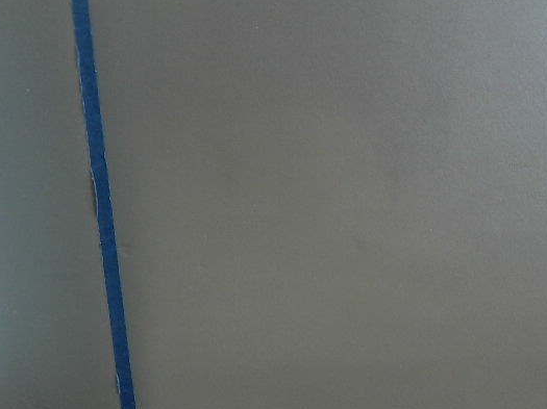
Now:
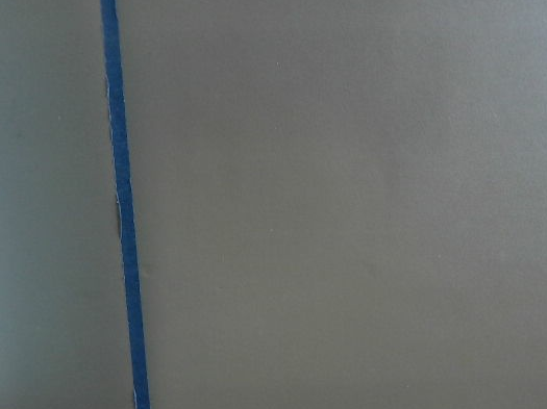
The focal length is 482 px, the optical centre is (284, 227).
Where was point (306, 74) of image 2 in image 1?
[288, 39]
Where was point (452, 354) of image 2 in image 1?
[446, 331]
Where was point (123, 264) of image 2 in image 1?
[100, 244]
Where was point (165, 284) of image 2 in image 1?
[145, 264]
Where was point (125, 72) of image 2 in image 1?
[96, 40]
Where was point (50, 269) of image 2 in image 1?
[24, 250]
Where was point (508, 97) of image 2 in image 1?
[502, 60]
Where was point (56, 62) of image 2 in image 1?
[23, 31]
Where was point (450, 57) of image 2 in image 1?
[440, 18]
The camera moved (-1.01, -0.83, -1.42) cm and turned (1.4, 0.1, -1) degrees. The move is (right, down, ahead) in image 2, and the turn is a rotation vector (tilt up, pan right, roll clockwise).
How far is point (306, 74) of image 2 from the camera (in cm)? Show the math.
Same point in image 1: (288, 39)
Lens distortion: small
With the camera's turn undone = (288, 39) rotated by (-1.4, -0.1, 1) degrees = (290, 53)
Disparity in y = 53 - 74 = -21 px
Pixels from centre = 53 - 227 = -174 px
Depth = (focal length × move down - pixels from centre × move ahead) / disparity = (482 × (-0.83) - (-174) × (-1.42)) / (-21) = (-400.06 - 247.08) / (-21) = -647.14 / (-21) = 30.8 cm
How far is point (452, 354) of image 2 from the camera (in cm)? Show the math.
Same point in image 1: (446, 331)
Lens distortion: small
With the camera's turn undone = (446, 331) rotated by (-1.4, -0.1, 1) degrees = (444, 346)
Disparity in x = 444 - 452 = -8 px, too small to triangulate
Estimated depth ≈ 33.2 cm
